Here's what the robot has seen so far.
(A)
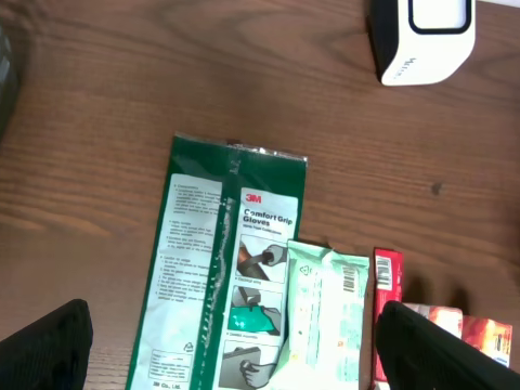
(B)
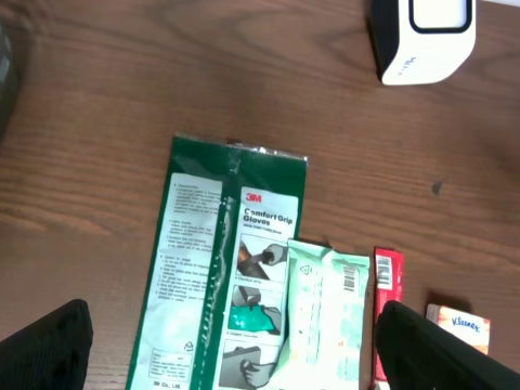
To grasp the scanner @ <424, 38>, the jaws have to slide right.
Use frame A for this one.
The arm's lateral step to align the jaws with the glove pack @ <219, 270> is 1.1 cm left.
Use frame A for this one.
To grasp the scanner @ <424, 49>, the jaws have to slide right.
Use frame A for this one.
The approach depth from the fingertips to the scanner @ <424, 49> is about 32.0 cm.
